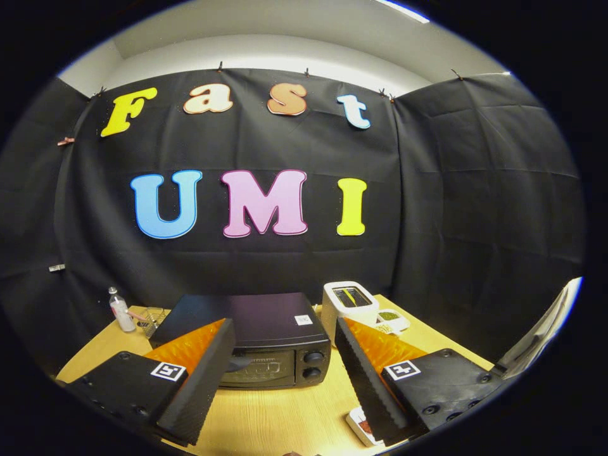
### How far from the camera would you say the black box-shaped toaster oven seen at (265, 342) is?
28.5 cm

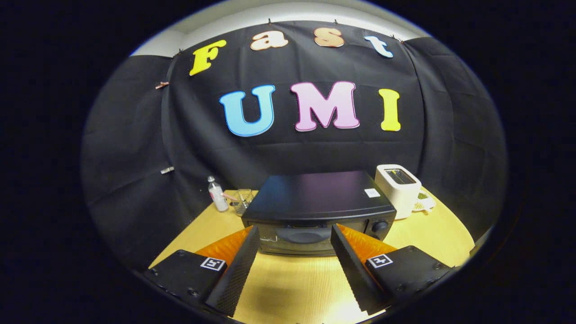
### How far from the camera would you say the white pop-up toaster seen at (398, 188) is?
35.6 cm

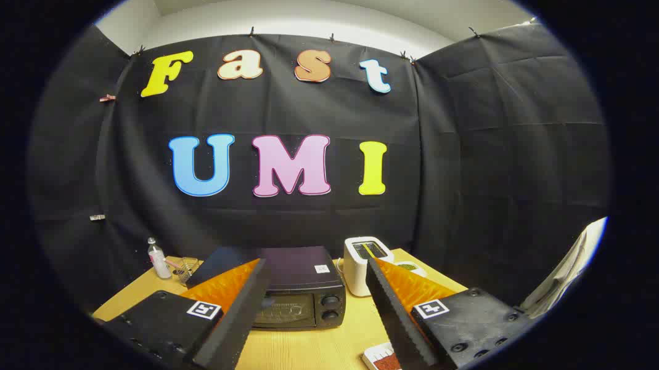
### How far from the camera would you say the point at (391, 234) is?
105.7 cm

